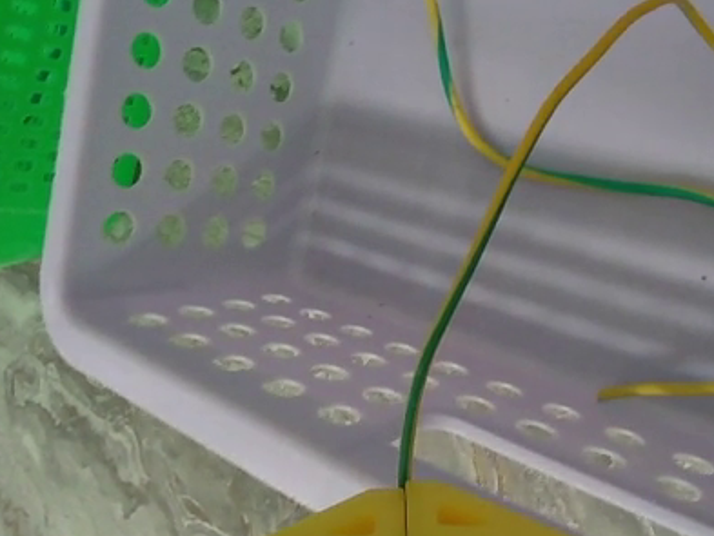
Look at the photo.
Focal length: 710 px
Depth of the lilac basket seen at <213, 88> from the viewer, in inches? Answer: About 7.1 inches from the camera.
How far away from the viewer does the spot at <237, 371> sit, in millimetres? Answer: The camera is 153 millimetres from the spot at <237, 371>.
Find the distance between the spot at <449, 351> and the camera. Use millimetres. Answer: Roughly 191 millimetres from the viewpoint.
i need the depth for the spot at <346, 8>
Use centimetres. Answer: Estimated at 20.6 centimetres.
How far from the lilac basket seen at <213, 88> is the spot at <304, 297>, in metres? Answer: Best guess: 0.065 metres.
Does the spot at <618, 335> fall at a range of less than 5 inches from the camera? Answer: no
